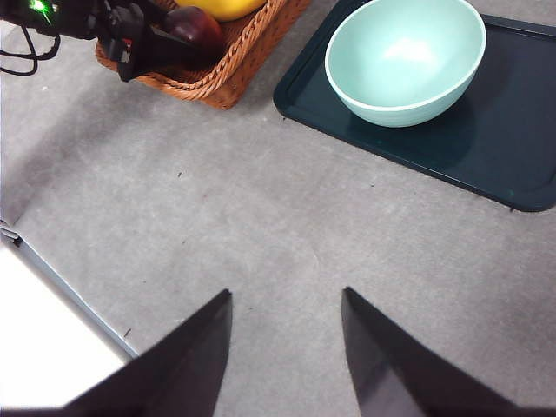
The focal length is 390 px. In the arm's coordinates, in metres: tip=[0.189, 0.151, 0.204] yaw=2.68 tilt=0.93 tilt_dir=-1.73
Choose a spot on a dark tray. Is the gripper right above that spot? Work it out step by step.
Dark tray: at (491, 145)
Spot straight below the gripper: (378, 369)
Offset right in the image ≈ 0.105 m
Offset up in the image ≈ 0.159 m
Image right, in the arm's axes = (cos(yaw), sin(yaw)) = (cos(2.68), sin(2.68)) = (-0.895, 0.445)
Image up, in the arm's axes = (-sin(yaw), cos(yaw)) = (-0.445, -0.895)
Move = offset right · image right + offset up · image up = 0.105 · (-0.895, 0.445) + 0.159 · (-0.445, -0.895) = (-0.165, -0.096) m
New position = tip + move = (0.189, 0.151) + (-0.165, -0.096) = (0.024, 0.055) m
Length of the move = √((-0.165)² + (-0.096)²) = 0.191 m
Lined up (within 0.02 m)? 0.191 ≥ 0.02, so no
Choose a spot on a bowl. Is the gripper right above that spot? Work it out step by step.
Bowl: at (402, 60)
Spot straight below the gripper: (378, 369)
Offset right in the image ≈ 0.053 m
Offset up in the image ≈ 0.260 m
Image right, in the arm's axes = (cos(yaw), sin(yaw)) = (cos(2.68), sin(2.68)) = (-0.895, 0.445)
Image up, in the arm's axes = (-sin(yaw), cos(yaw)) = (-0.445, -0.895)
Move = offset right · image right + offset up · image up = 0.053 · (-0.895, 0.445) + 0.260 · (-0.445, -0.895) = (-0.163, -0.209) m
New position = tip + move = (0.189, 0.151) + (-0.163, -0.209) = (0.026, -0.058) m
Length of the move = √((-0.163)² + (-0.209)²) = 0.265 m
Lined up (within 0.02 m)? 0.265 ≥ 0.02, so no
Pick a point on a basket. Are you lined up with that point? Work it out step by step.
Basket: at (252, 36)
Spot straight below the gripper: (378, 369)
Offset right in the image ≈ -0.074 m
Offset up in the image ≈ 0.279 m
Image right, in the arm's axes = (cos(yaw), sin(yaw)) = (cos(2.68), sin(2.68)) = (-0.895, 0.445)
Image up, in the arm's axes = (-sin(yaw), cos(yaw)) = (-0.445, -0.895)
Move = offset right · image right + offset up · image up = -0.074 · (-0.895, 0.445) + 0.279 · (-0.445, -0.895) = (-0.058, -0.283) m
New position = tip + move = (0.189, 0.151) + (-0.058, -0.283) = (0.131, -0.132) m
Length of the move = √((-0.058)² + (-0.283)²) = 0.289 m
Lined up (within 0.02 m)? 0.289 ≥ 0.02, so no
